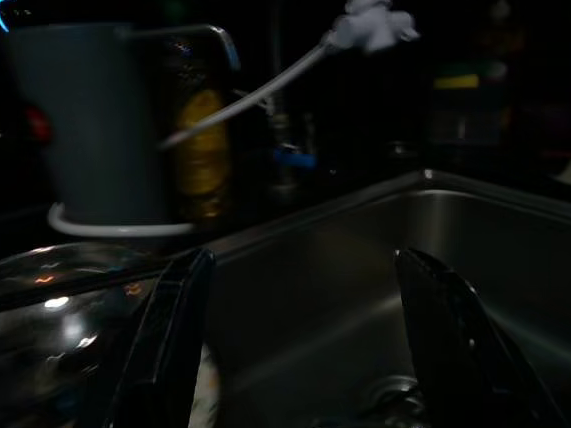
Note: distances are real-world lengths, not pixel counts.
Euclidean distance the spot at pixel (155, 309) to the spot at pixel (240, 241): 440 millimetres
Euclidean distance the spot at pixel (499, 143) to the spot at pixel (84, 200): 687 millimetres
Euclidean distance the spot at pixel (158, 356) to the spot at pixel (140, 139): 384 millimetres
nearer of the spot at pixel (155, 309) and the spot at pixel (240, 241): the spot at pixel (155, 309)
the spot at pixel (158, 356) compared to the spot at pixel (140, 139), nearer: the spot at pixel (158, 356)
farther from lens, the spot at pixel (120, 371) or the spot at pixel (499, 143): the spot at pixel (499, 143)
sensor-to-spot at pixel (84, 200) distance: 407 millimetres
